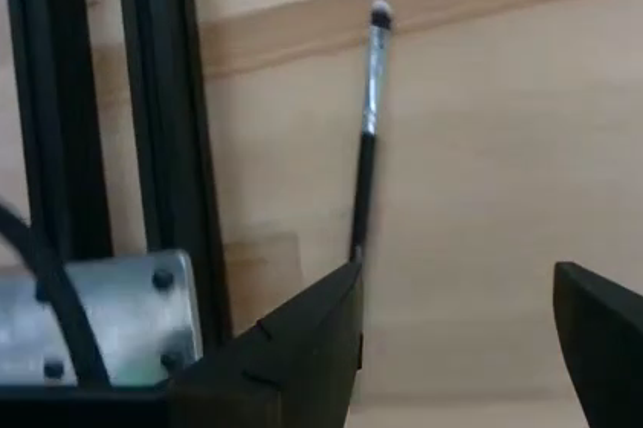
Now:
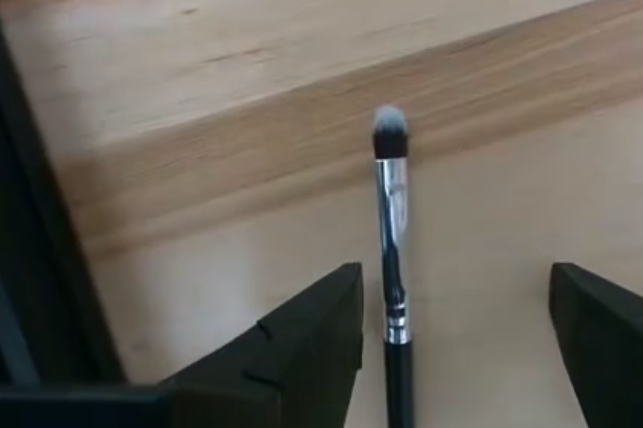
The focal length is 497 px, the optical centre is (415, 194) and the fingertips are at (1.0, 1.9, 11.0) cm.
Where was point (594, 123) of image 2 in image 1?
[492, 21]
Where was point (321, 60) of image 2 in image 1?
out of view
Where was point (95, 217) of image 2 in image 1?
[213, 56]
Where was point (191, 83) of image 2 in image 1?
out of view
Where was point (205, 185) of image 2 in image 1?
[279, 41]
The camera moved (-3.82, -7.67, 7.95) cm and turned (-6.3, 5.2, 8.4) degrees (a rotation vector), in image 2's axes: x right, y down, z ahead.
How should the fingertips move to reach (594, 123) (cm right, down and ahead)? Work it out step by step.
Same point in image 1: (492, 21)
Lens distortion: small
Without the rotation = (492, 21) rotated by (6.3, -5.2, -8.4) degrees = (418, -48)
Shift in x = 418 - 594 = -176 px
Pixels from centre = 418 - 415 = 3 px
Depth = (focal length · move right - pixels from centre · move ahead) / shift = (497 · (-3.82) - 3 · 7.95) / (-176) = (-1898.54 - 23.85) / (-176) = -1922.39 / (-176) = 10.9 cm
Right of the camera = (x - centre x) · depth / focal length = (594 - 415) · 10.9 / 497 = 3.9 cm
Down from the camera = (y - centre y) · depth / focal length = (123 - 194) · 10.9 / 497 = -1.6 cm
Offset = (right, down, depth) - fingertips = (3.9, -1.6, 10.9) - (1.0, 1.9, 11.0) = (2.9, -3.5, -0.1) cm
If I closed now, would that point be between the fingertips? no
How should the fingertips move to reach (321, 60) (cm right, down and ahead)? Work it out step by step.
Same point in image 1: out of view, so can't triangulate
Depth by eye ≈ 11.5 cm
Right of the camera = (x - centre x) · depth / focal length = (321 - 415) · 11.5 / 497 = -2.2 cm
Down from the camera = (y - centre y) · depth / focal length = (60 - 194) · 11.5 / 497 = -3.1 cm
Offset = (right, down, depth) - fingertips = (-2.2, -3.1, 11.5) - (1.0, 1.9, 11.0) = (-3.2, -5.0, 0.5) cm
If I closed now, would that point be between the fingertips? no
